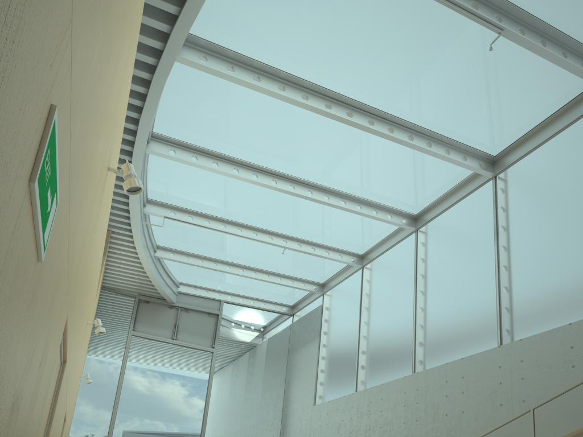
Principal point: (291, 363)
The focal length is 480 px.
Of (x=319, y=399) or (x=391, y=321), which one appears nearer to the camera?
(x=391, y=321)

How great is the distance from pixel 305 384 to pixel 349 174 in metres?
5.17

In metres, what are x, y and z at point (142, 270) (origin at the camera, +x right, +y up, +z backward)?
(-3.05, 1.89, -9.87)

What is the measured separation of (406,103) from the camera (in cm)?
581

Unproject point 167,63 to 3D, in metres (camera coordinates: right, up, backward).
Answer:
(-1.21, 2.93, -4.73)

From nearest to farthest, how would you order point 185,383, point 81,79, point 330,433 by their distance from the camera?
point 81,79
point 330,433
point 185,383

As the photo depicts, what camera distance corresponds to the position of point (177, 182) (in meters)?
7.63

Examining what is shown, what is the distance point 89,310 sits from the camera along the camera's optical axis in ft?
18.1

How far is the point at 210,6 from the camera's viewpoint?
15.4 feet

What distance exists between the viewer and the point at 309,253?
9.33m

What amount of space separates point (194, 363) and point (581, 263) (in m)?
8.30

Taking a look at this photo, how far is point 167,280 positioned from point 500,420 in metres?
7.82

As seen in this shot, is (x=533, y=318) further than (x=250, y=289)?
No

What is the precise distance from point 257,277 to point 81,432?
495cm

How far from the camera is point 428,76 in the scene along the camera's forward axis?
5.41 metres

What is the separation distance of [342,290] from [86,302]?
23.3ft

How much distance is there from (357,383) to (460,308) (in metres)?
2.74

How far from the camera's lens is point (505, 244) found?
6311 mm

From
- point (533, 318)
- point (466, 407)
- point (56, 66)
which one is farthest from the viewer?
point (466, 407)

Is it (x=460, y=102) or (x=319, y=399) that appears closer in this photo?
(x=460, y=102)

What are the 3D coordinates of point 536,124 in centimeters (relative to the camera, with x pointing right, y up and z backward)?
(308, 299, -607)

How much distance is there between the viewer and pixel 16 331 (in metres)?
0.92

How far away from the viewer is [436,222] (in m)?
7.81
